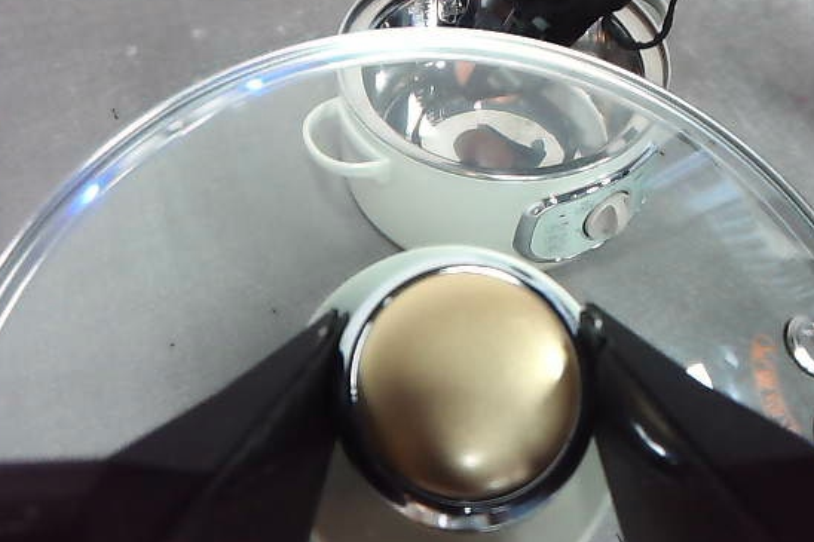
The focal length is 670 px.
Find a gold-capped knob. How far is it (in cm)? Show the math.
Pixel: (470, 369)
Opposite edges: (461, 271), (476, 499)
Size in pixels = sqrt((476 - 461)**2 + (499 - 271)**2) = 228 px
True size ~ 3.5 cm
Depth = focal length * true size / size in pixels = 670 * 3.5 / 228 = 10.3 cm
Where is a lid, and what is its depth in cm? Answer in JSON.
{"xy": [199, 242], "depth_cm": 52.6}
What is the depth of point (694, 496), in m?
0.08
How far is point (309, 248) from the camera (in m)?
0.53
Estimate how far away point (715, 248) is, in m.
0.54
